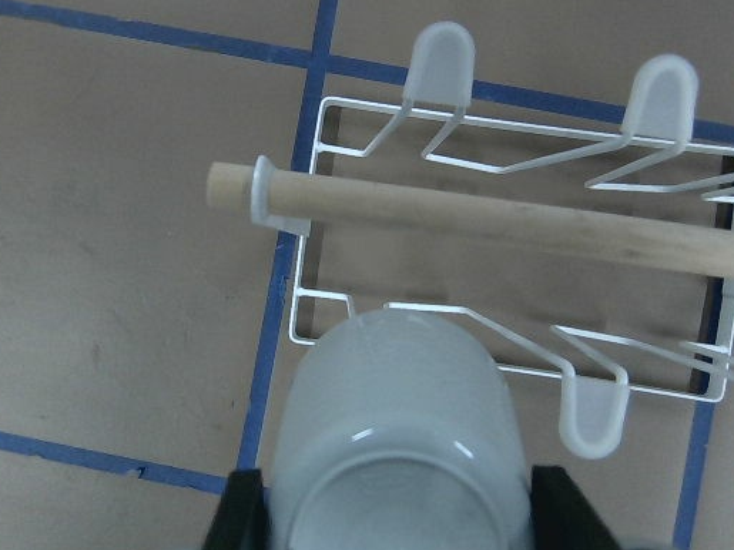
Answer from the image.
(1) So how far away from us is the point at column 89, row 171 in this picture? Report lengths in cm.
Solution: About 36.3 cm
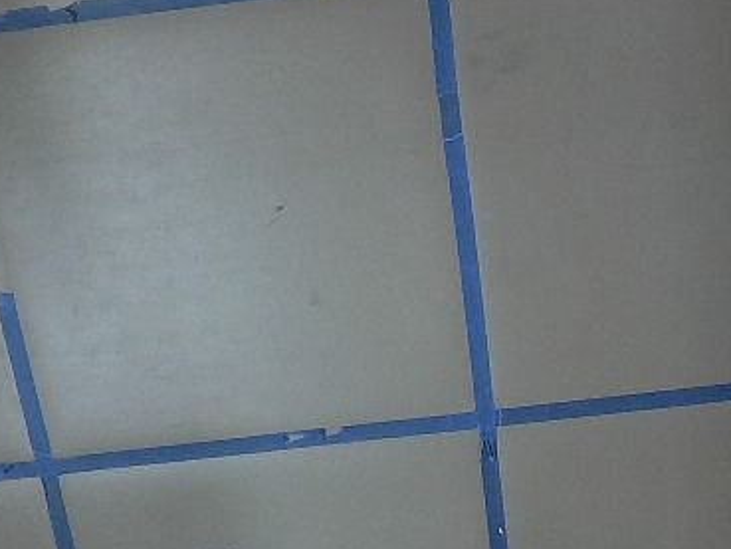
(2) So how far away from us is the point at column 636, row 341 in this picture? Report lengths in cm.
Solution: About 48.6 cm
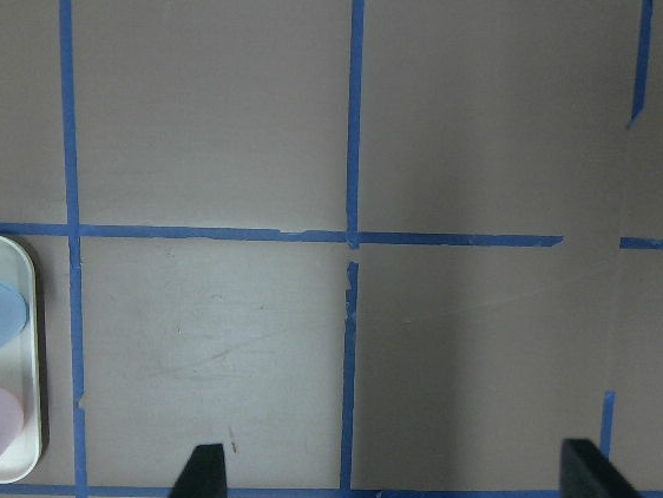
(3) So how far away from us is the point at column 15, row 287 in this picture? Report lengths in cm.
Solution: About 48.1 cm
